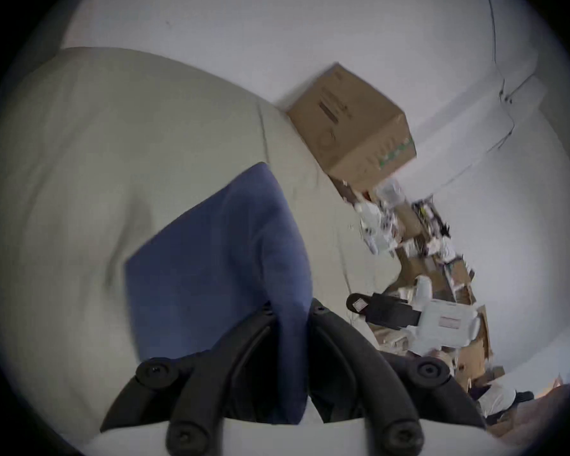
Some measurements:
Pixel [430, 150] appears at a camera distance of 1901 mm.
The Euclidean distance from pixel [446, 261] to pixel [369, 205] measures 1885 mm.
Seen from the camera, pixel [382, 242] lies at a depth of 771 mm.
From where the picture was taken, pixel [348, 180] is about 988 mm away.
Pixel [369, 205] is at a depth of 883 mm.
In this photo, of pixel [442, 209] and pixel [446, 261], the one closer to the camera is pixel [446, 261].
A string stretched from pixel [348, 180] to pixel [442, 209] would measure 2551 mm.
